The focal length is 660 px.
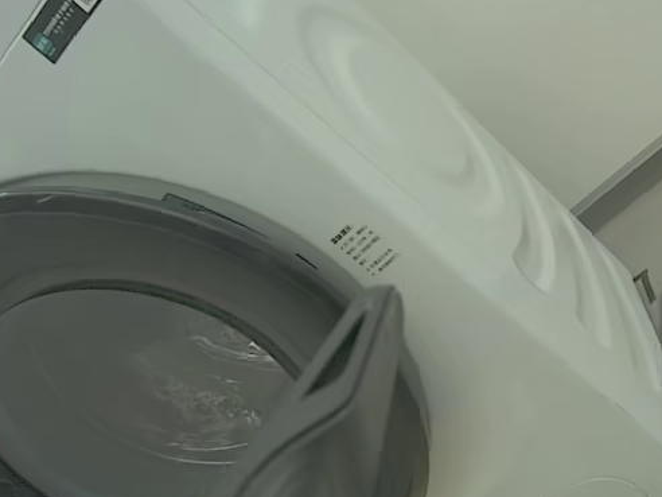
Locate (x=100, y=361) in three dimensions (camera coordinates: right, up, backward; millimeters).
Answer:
(-203, -103, -660)

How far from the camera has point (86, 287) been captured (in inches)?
21.29

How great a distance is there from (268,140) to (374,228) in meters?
0.093

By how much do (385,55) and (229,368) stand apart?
393mm

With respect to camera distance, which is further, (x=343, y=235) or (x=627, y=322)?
(x=627, y=322)

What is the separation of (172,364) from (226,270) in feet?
0.658

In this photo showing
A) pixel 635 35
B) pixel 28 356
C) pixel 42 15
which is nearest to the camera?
pixel 42 15

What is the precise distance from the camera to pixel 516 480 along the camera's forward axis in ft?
1.938

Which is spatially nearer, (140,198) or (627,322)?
(140,198)

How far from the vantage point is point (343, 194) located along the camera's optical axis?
1.597 feet

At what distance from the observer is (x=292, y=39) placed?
580 mm

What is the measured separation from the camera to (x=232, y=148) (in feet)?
1.587

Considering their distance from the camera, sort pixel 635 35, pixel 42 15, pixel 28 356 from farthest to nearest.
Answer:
pixel 635 35 > pixel 28 356 > pixel 42 15

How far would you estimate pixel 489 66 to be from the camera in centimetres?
99.3

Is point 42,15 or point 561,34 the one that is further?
point 561,34

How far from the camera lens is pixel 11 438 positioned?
0.673m

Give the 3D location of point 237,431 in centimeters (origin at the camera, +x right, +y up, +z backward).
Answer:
(-9.0, -17.9, -67.7)

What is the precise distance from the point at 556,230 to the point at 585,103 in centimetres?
29.5

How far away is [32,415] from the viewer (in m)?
0.679

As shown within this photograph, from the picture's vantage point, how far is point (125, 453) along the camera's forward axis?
705mm

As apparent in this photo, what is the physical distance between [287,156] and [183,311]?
0.629ft

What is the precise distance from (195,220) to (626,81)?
77.0 cm

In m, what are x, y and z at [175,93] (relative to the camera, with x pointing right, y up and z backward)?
(-0.096, 0.099, -0.471)
